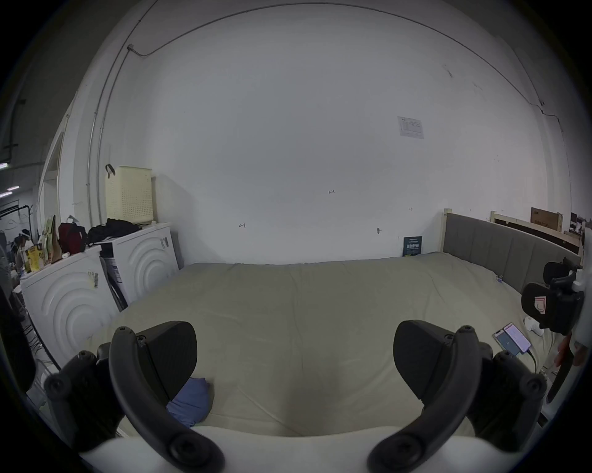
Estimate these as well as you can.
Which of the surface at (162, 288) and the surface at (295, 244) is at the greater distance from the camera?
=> the surface at (295, 244)
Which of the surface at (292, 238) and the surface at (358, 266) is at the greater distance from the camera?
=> the surface at (292, 238)
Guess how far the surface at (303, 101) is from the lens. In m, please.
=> around 1.024 meters
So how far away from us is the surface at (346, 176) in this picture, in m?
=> around 1.138 meters
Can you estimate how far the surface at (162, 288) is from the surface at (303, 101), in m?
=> around 1.568 meters
